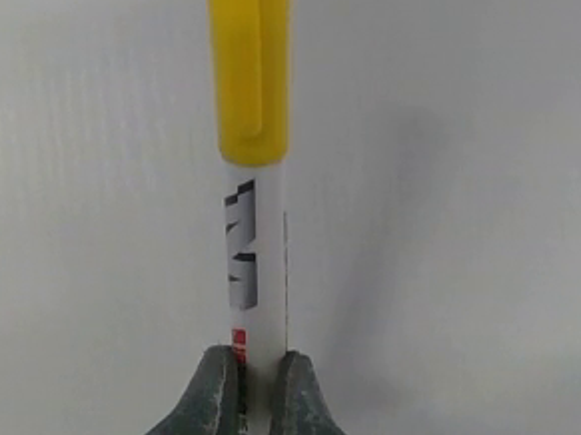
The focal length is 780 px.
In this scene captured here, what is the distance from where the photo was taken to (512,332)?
19.9cm

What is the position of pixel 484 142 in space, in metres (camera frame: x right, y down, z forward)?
(0.050, -0.019, 0.202)

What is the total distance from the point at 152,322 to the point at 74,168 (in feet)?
0.134

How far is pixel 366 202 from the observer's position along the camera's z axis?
7.73 inches

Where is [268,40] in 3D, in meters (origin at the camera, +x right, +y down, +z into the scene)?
(-0.003, -0.024, 0.110)

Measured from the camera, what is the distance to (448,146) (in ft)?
0.658

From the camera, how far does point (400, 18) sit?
0.202 meters

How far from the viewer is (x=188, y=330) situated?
0.617 ft

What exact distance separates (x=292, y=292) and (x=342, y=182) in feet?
0.098

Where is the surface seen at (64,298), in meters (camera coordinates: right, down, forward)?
(-0.053, 0.019, 0.185)

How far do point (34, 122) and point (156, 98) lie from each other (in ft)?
0.096

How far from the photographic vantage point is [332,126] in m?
0.197

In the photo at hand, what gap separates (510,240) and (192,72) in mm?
90

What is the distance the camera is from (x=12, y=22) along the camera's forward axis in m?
0.189

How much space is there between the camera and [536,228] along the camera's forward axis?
0.202 metres

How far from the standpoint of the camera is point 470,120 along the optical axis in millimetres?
202

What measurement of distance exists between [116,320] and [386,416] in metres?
0.070
